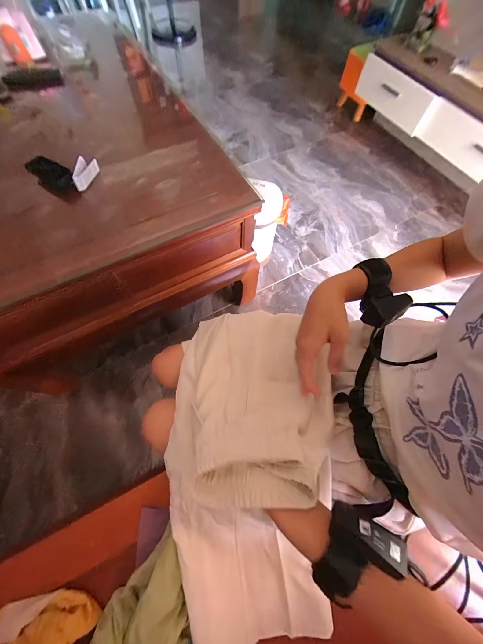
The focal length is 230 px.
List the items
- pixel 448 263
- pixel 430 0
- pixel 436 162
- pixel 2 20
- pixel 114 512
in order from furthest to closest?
pixel 436 162 > pixel 430 0 > pixel 2 20 > pixel 114 512 > pixel 448 263

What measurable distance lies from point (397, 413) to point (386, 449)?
57 millimetres

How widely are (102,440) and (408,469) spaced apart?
88.9cm

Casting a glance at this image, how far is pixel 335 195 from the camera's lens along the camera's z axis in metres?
1.34

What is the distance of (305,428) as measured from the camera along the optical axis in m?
0.32

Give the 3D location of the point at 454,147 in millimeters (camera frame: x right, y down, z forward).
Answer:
(1012, -835, 1085)

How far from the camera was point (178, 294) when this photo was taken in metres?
0.71

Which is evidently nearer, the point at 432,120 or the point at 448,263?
the point at 448,263

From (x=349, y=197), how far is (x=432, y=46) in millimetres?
797

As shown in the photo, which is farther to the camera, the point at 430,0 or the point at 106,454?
the point at 430,0

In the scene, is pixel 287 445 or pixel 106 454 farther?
pixel 106 454

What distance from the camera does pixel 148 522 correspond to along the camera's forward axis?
1.376 ft

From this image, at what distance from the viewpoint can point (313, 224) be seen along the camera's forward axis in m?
1.25

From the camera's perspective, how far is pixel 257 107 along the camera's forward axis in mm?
1642

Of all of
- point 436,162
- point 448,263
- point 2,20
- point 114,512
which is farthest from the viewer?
point 436,162

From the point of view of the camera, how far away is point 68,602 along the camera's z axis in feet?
1.20

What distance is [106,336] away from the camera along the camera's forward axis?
89.1 centimetres

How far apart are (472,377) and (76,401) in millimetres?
1024

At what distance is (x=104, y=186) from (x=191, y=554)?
0.79 metres

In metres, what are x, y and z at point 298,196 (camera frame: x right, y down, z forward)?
(0.327, -0.726, 1.331)

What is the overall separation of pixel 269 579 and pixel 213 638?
10.5 centimetres

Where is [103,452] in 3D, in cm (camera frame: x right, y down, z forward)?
(-46.6, 43.6, 79.3)

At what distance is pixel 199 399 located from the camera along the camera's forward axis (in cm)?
37.6
